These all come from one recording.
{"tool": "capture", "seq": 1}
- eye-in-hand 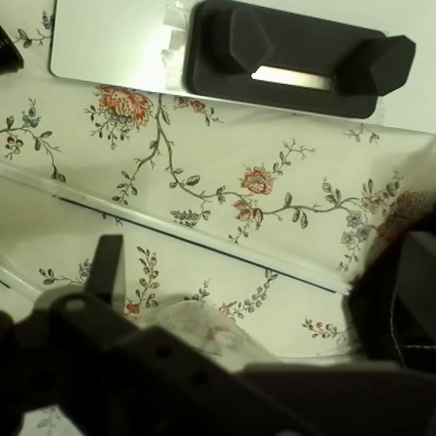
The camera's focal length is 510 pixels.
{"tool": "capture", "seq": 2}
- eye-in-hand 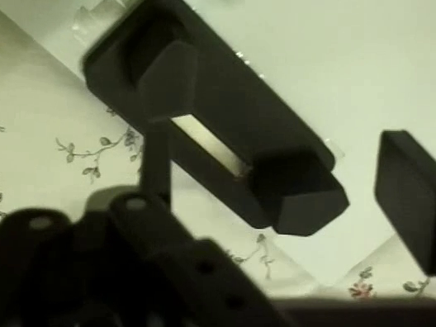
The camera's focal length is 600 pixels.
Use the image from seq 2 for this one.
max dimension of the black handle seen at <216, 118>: 148 millimeters
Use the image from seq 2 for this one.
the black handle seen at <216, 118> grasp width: 62 millimeters
